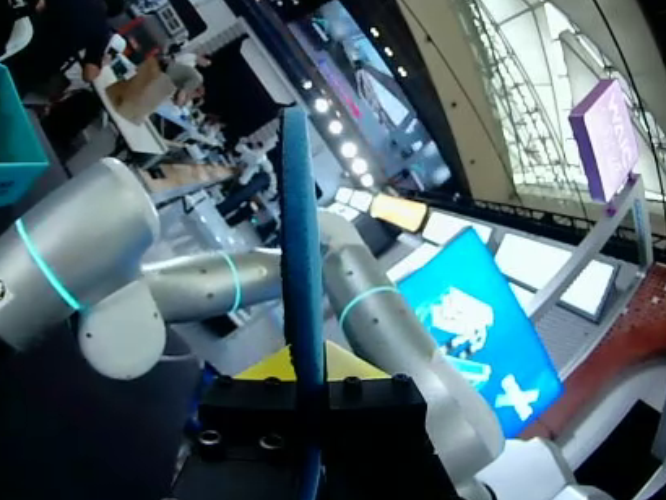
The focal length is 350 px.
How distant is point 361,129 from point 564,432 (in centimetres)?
613.4

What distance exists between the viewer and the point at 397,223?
226.30 inches

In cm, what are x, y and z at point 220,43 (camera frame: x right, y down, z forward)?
(-220.7, -402.2, 559.1)

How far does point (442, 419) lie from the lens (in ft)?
0.97

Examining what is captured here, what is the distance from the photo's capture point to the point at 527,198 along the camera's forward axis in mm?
5374

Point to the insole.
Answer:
[299,254]

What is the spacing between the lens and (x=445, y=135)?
6.15 meters

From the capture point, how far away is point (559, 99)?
4348mm

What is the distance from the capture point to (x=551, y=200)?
4787 mm

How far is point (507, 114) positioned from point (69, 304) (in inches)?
256.93

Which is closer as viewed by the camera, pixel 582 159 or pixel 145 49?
pixel 582 159

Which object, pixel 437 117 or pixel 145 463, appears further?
pixel 437 117

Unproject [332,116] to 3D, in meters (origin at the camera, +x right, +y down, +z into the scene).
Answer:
(-0.002, -2.623, 6.402)

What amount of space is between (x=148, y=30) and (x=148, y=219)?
17.568 feet

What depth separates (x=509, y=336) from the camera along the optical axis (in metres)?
1.34

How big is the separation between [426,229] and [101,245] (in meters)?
5.25

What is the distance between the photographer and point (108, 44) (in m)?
1.37
